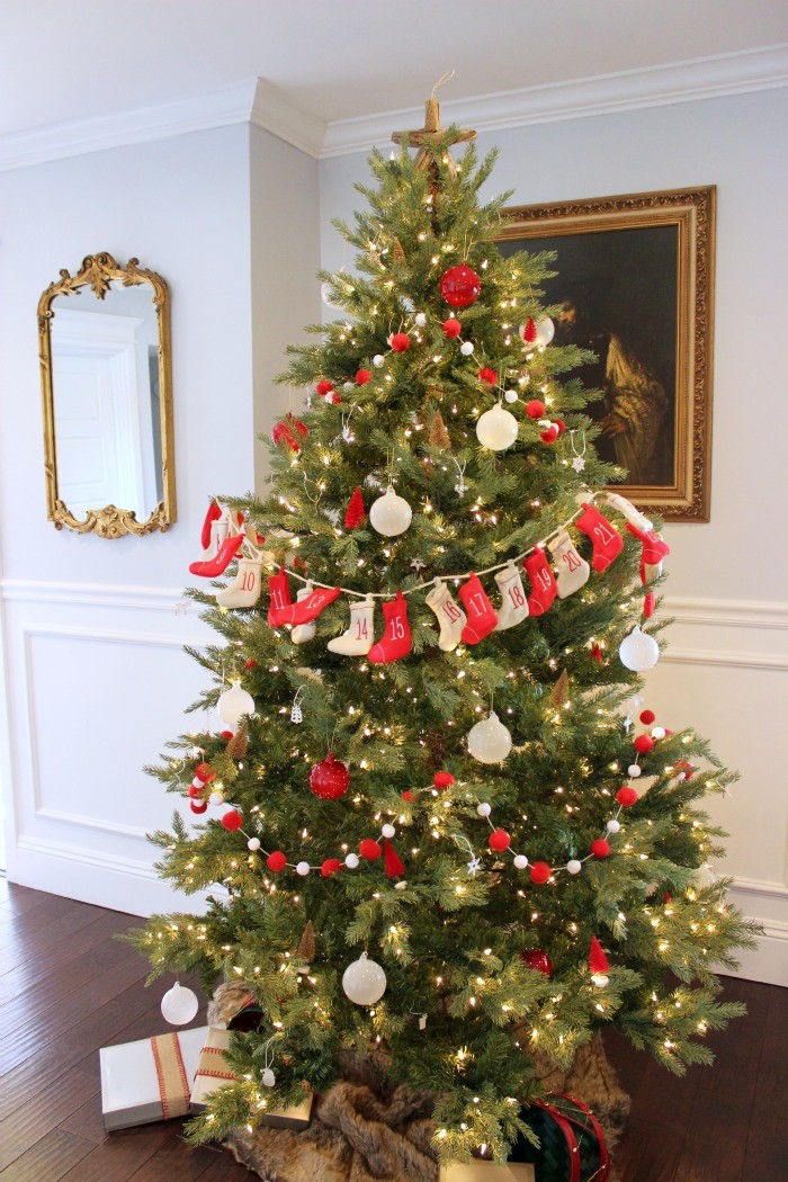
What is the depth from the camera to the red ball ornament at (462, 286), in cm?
173.5
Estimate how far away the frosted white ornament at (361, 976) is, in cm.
170.8
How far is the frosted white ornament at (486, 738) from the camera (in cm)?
167.6
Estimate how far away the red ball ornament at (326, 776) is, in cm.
176.9
